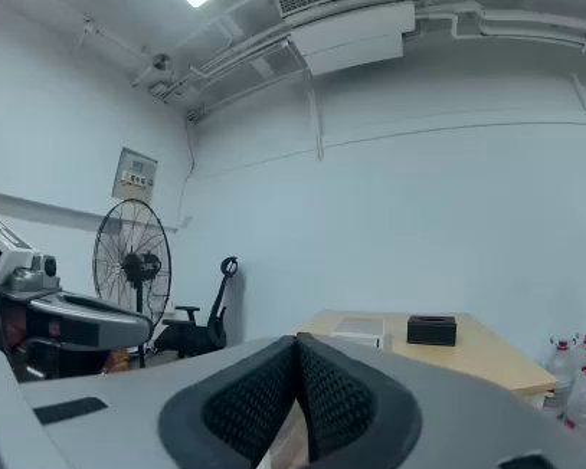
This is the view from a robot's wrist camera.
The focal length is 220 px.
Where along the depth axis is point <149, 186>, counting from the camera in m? 2.12 m
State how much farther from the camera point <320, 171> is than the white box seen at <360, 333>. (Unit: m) 1.05 m
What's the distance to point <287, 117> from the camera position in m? 2.02 m
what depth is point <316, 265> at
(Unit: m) 1.71 m
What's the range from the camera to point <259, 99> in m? 2.23 m
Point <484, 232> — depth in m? 1.18 m
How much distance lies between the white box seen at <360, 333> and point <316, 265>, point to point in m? 0.98 m
